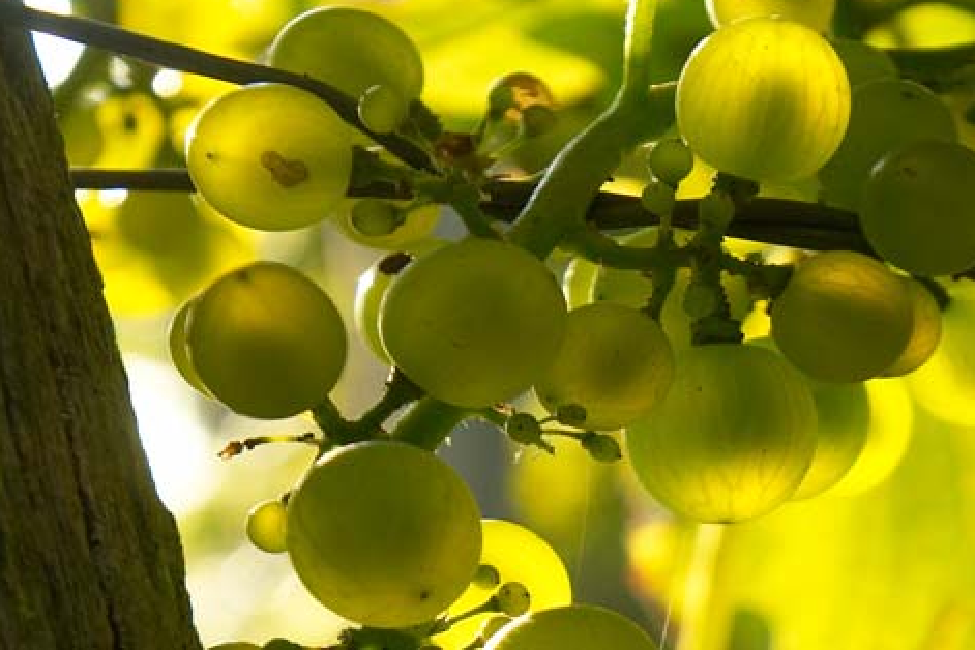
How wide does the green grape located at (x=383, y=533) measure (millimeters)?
16 mm
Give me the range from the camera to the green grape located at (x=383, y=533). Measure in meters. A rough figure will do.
0.23 m
